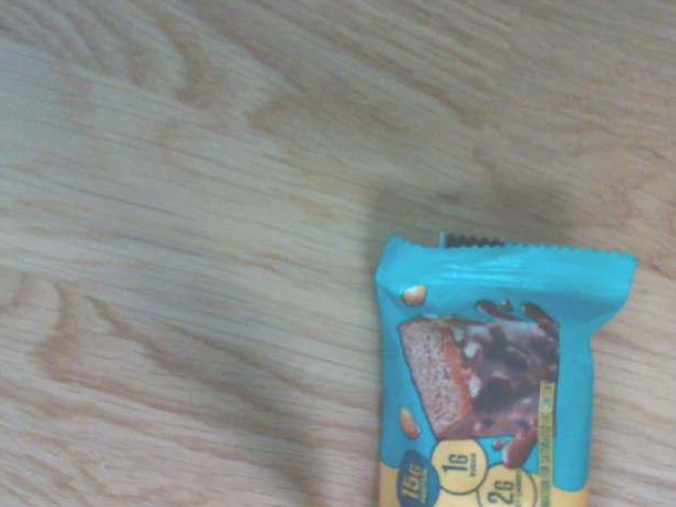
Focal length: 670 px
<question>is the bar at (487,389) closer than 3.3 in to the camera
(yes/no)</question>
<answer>No</answer>
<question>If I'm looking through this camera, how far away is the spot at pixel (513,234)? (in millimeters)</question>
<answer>Roughly 159 mm</answer>
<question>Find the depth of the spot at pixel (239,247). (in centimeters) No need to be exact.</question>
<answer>Roughly 16 cm</answer>
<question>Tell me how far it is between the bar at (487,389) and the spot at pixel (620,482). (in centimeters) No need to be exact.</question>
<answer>Roughly 5 cm</answer>
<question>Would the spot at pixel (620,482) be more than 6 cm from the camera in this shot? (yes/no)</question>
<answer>Yes</answer>
